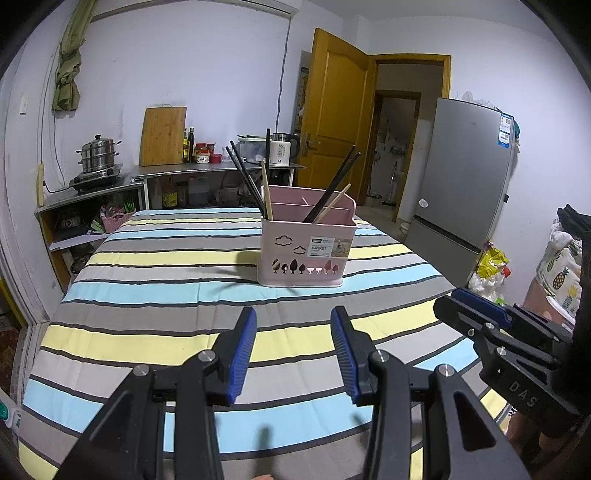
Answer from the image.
Is the pink basket at (307, 255) farther from the camera than the white kettle at (279, 148), or is it the other way around? Tell me briefly.
The white kettle.
Is the desk at (155, 295) farther from the camera than the cutting board at (163, 137), or is it the other way around? Tell me briefly.
The cutting board.
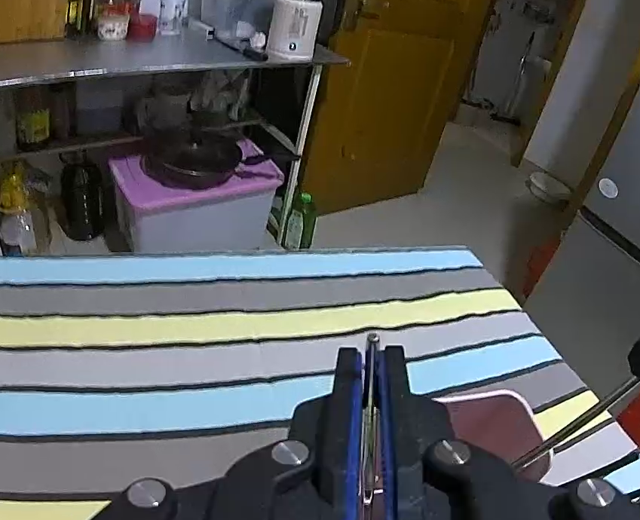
Is the point at (455, 507) farther from the camera than the striped tabletop at (88, 402), or is it the other way around? Tell me briefly.
The striped tabletop at (88, 402).
Is the pink utensil holder at (495, 409) farther from the camera than the point at (344, 26), or is it the other way around? Tell me briefly.
The point at (344, 26).
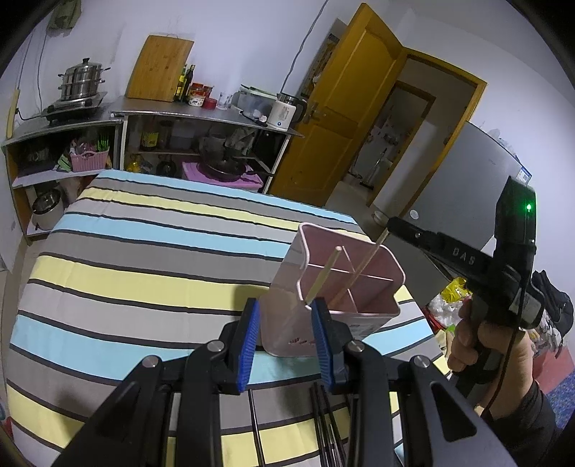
Is the pink holder at (336, 284) farther from the camera than the point at (341, 76), or is it the other way around? Tell me briefly.
The point at (341, 76).
Is the striped counter at (144, 252) farther from the camera than the point at (412, 246), or is it the other way around? Tell me briefly.
The point at (412, 246).
